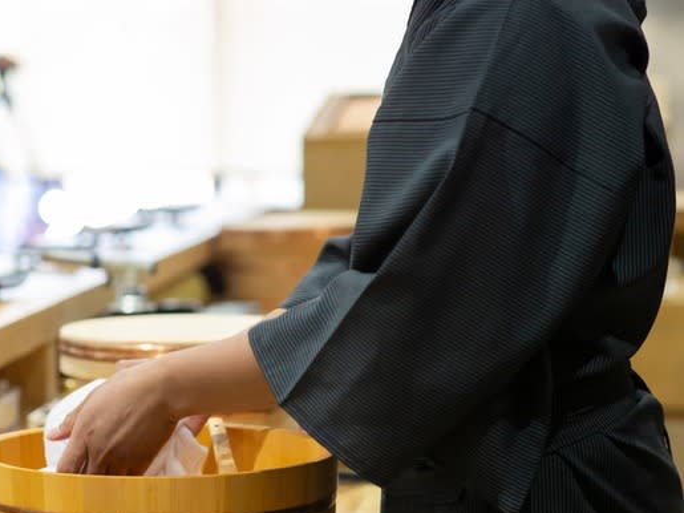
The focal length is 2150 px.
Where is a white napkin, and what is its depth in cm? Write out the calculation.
Location: (162, 463)
Opposite edges: (47, 420), (205, 460)
Span in pixels = √((205 − 47)² + (460 − 420)²) = 163 px
Actual span ≈ 18.6 cm
Distance = focal length × actual span ÷ span in pixels = 2150 × 18.6 ÷ 163 = 245.3 cm
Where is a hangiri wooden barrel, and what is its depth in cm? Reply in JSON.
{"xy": [158, 508], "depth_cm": 228.7}
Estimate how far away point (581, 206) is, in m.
2.221
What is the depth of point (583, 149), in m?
2.227
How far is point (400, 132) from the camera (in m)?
2.262
